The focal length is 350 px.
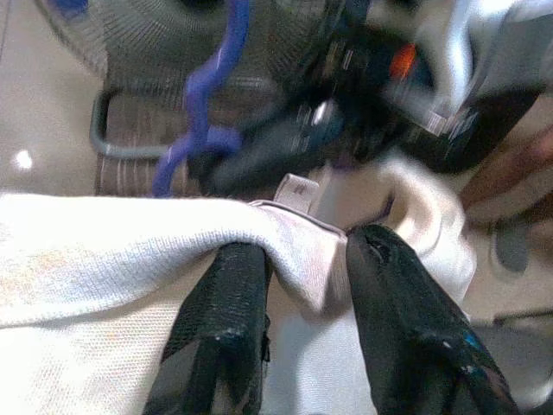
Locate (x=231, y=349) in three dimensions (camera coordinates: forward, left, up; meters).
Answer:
(0.060, 0.008, -0.024)

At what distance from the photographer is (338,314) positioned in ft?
0.34

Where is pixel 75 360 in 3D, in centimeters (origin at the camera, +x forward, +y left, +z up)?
(9.8, 5.7, -4.1)

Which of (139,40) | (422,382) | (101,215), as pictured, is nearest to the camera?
(422,382)

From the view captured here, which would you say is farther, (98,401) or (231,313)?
(98,401)

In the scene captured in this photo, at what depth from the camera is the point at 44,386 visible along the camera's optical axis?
97 millimetres

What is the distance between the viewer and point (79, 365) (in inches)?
3.85

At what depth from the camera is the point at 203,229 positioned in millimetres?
86

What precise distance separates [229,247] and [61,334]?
0.06 m

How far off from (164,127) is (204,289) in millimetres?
668

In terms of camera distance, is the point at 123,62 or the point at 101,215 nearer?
the point at 101,215

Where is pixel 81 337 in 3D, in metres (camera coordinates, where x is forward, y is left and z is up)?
(0.098, 0.055, -0.035)

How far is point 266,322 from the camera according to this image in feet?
0.29

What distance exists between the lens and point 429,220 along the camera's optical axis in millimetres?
127

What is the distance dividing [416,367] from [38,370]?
9.8cm

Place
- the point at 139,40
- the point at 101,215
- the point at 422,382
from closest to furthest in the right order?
the point at 422,382 < the point at 101,215 < the point at 139,40

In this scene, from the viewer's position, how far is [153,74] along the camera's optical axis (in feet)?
1.92

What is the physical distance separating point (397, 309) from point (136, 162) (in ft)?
2.07

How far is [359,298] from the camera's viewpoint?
87 mm

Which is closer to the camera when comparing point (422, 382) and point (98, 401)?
point (422, 382)

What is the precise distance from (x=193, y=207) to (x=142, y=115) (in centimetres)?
66.4

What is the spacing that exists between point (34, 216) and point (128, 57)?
53.8cm

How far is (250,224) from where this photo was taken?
0.09m
